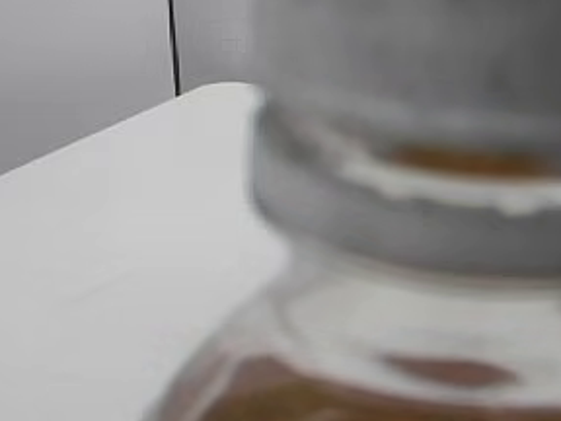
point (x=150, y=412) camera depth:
33.7 centimeters
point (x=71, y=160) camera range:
60.8 centimeters
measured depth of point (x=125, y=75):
75.1 centimeters
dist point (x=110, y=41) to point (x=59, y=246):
27.2 centimeters
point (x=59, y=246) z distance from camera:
50.1 centimeters
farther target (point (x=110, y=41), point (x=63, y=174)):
point (x=110, y=41)
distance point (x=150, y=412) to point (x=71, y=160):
30.0 centimeters
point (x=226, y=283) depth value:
45.7 centimeters
